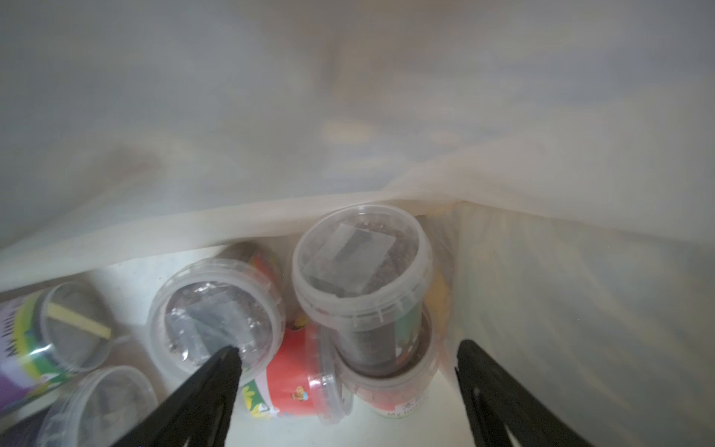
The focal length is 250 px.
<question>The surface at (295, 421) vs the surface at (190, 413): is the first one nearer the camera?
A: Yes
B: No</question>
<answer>B</answer>
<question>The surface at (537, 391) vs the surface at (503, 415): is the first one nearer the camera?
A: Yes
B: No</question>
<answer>B</answer>
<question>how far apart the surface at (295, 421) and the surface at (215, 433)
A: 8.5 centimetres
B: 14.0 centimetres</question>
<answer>B</answer>
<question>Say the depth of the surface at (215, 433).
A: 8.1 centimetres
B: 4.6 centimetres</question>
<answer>A</answer>
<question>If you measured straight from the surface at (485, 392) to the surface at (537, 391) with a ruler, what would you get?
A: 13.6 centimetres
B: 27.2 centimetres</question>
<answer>A</answer>
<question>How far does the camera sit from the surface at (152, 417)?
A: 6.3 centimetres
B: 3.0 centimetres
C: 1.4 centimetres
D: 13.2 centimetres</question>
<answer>A</answer>
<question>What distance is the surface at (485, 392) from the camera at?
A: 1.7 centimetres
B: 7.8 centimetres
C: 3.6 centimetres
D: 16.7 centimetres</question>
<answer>B</answer>
